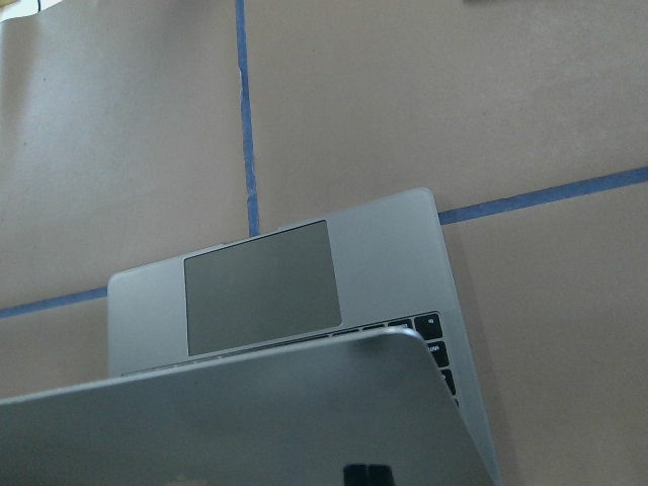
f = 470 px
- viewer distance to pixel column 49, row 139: 542 millimeters
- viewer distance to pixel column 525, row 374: 301 millimeters
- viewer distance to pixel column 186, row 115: 470 millimeters
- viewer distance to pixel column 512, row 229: 327 millimeters
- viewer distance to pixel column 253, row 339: 369 millimeters
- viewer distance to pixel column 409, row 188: 364 millimeters
